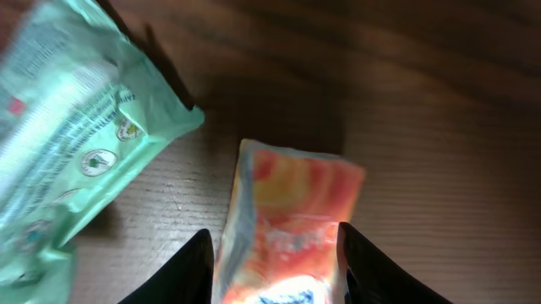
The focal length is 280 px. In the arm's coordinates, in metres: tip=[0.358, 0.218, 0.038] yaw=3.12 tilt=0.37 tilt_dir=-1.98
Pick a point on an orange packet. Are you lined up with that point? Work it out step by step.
Orange packet: pixel (296, 186)
Spot straight below the gripper: (260, 229)
Offset right in the picture: about 0.015 m
Offset up in the picture: about 0.017 m
Picture right, in the arm's axes = (cos(yaw), sin(yaw)) = (cos(3.12), sin(3.12)) = (-1.000, 0.022)
Picture up, in the arm's axes = (-sin(yaw), cos(yaw)) = (-0.022, -1.000)
Move = offset right * picture right + offset up * picture up = 0.015 * (-1.000, 0.022) + 0.017 * (-0.022, -1.000) = (-0.015, -0.017) m
New position = tip + move = (0.358, 0.218) + (-0.015, -0.017) = (0.343, 0.201) m
Distance to move = sqrt((-0.015)^2 + (-0.017)^2) = 0.023 m
Lined up (within 0.02 m)? 0.023 >= 0.02, so no
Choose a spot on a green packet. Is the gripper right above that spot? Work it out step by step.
Green packet: pixel (95, 113)
Spot straight below the gripper: (260, 229)
Offset right in the picture: about -0.057 m
Offset up in the picture: about 0.047 m
Picture right, in the arm's axes = (cos(yaw), sin(yaw)) = (cos(3.12), sin(3.12)) = (-1.000, 0.022)
Picture up, in the arm's axes = (-sin(yaw), cos(yaw)) = (-0.022, -1.000)
Move = offset right * picture right + offset up * picture up = -0.057 * (-1.000, 0.022) + 0.047 * (-0.022, -1.000) = (0.056, -0.048) m
New position = tip + move = (0.358, 0.218) + (0.056, -0.048) = (0.414, 0.170) m
Distance to move = sqrt(0.056^2 + (-0.048)^2) = 0.074 m
Lined up (within 0.02 m)? 0.074 >= 0.02, so no
